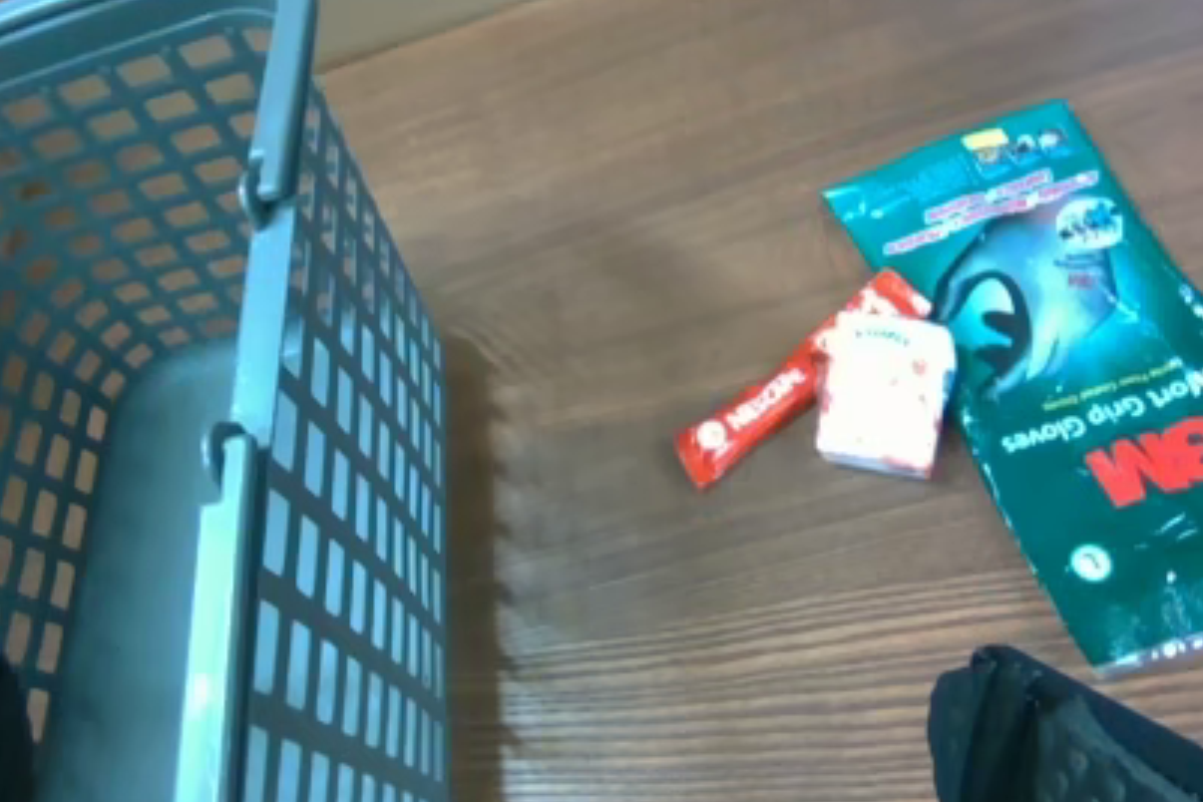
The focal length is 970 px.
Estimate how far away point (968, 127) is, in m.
0.57
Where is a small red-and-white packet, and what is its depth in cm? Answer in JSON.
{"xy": [890, 369], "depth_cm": 47.7}
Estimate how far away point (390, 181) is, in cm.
71.5
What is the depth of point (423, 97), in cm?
75.0
